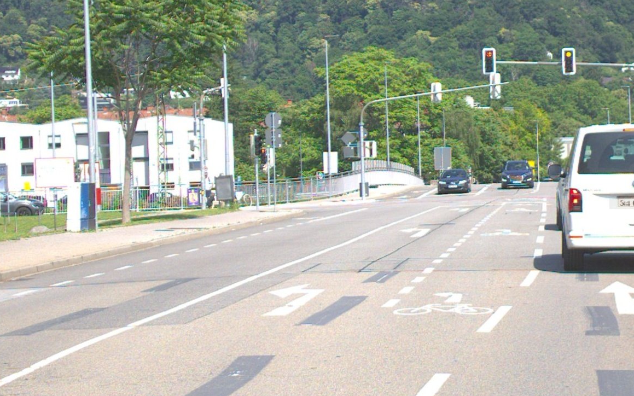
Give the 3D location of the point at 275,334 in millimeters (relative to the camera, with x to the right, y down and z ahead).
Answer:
(-350, 1160, 16034)

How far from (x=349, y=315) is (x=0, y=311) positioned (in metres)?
4.64

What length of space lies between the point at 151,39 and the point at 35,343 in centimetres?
3750

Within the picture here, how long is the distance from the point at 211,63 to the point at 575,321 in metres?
37.9

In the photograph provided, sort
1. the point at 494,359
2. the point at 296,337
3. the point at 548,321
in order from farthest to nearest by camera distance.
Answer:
the point at 548,321 > the point at 296,337 > the point at 494,359

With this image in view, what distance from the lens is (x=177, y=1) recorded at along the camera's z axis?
53.2 m

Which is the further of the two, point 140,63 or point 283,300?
point 140,63

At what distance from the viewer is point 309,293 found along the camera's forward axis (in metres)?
20.7

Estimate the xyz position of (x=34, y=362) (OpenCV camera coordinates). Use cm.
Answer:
(-223, 129, 1484)

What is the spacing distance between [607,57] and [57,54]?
27299mm

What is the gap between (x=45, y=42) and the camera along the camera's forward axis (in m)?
53.9

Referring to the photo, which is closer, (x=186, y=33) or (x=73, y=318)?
(x=73, y=318)

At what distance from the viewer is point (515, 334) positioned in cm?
1570

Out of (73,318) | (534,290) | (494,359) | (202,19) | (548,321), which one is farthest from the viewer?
(202,19)

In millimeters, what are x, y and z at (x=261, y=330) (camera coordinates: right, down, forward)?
(-495, 1166, 16624)

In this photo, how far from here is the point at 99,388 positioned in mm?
12719

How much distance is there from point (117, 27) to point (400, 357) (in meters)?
39.8

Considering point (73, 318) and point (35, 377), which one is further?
point (73, 318)

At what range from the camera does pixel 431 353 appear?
14321mm

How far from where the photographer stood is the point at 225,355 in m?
14.5

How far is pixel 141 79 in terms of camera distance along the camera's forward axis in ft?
182

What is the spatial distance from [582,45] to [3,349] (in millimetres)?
59465

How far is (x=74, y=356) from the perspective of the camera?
15.1m
